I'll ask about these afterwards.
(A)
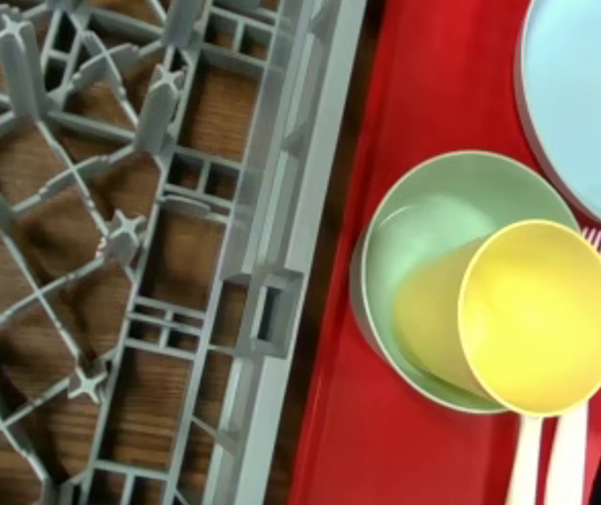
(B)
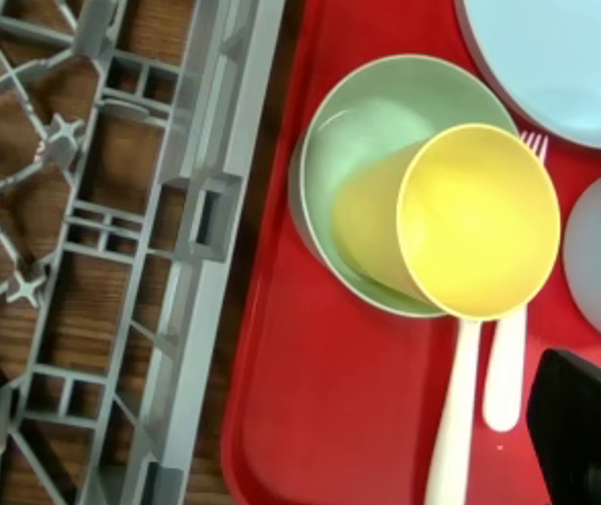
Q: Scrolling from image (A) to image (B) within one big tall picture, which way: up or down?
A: down
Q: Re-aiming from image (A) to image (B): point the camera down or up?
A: down
